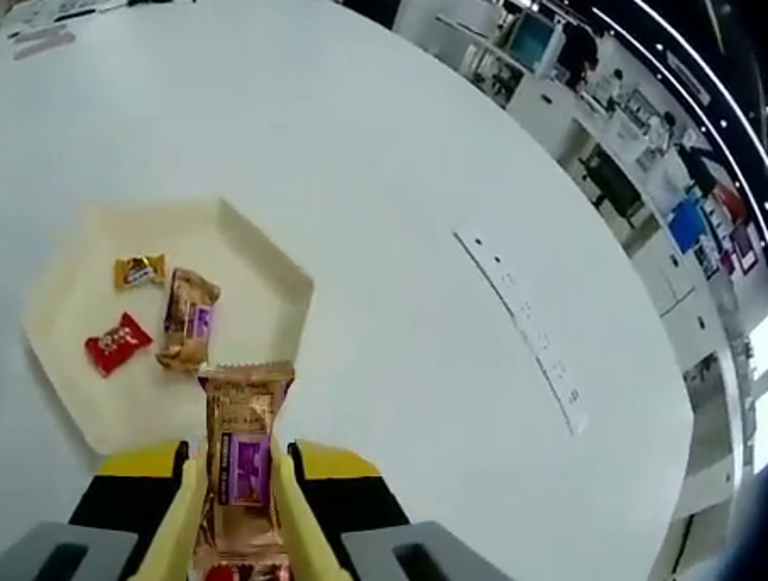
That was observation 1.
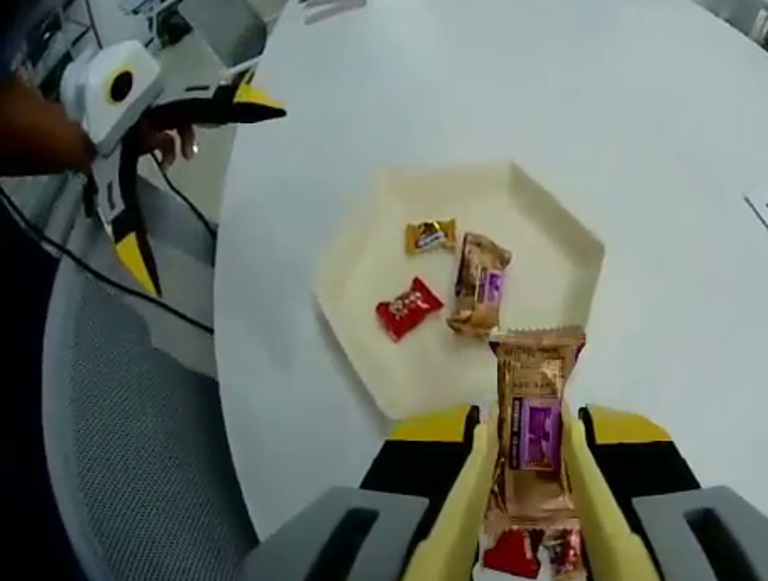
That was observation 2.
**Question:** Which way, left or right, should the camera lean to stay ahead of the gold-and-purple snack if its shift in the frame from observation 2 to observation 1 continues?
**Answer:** left

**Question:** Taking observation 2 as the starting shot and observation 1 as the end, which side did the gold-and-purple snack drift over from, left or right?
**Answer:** right

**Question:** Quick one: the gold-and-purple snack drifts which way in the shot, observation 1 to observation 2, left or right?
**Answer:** right

